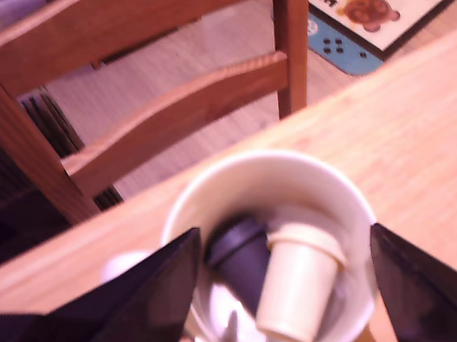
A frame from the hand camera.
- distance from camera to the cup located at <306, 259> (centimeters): 16
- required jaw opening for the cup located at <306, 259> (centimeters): 3
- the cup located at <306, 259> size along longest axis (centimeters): 4
